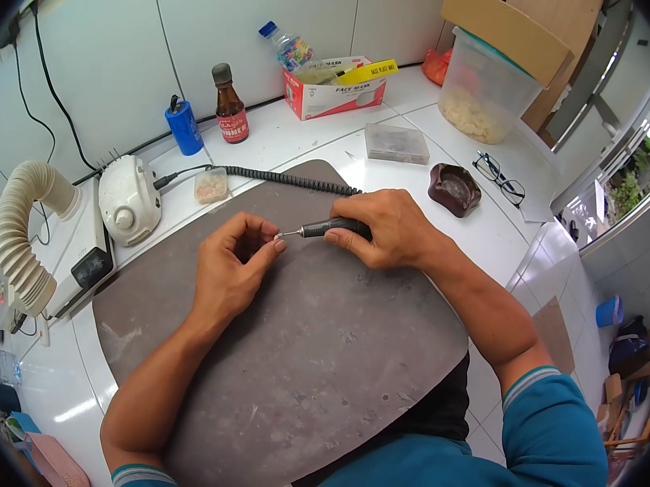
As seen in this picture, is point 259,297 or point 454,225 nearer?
point 259,297

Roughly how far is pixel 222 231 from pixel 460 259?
280 millimetres

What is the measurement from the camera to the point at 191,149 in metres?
0.402

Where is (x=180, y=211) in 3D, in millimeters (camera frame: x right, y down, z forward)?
(-240, -51, 363)

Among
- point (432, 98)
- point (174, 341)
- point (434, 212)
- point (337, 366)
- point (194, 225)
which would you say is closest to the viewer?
point (174, 341)

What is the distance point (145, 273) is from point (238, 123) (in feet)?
0.976

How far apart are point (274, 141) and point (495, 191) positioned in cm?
45.5

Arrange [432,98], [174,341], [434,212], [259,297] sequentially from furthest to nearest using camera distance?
[432,98] → [434,212] → [259,297] → [174,341]

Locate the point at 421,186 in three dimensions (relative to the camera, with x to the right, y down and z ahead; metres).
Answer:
(0.169, -0.098, 0.407)

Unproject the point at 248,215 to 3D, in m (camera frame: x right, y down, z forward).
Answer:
(-0.088, -0.032, 0.278)

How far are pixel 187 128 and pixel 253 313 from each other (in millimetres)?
339

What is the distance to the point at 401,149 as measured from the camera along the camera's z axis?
1.368ft

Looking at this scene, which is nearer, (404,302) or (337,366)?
(337,366)

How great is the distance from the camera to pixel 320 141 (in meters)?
0.437

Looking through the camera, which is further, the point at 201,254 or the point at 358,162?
the point at 358,162

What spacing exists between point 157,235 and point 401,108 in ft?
1.862

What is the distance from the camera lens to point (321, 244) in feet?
1.139

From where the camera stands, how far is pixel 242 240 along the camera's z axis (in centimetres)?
31.4

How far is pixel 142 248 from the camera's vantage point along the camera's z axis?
0.330m

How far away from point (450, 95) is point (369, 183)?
34.7cm

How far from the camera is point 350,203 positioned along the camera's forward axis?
29.6cm

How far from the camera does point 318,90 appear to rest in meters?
0.398

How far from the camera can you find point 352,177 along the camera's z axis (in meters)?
0.395
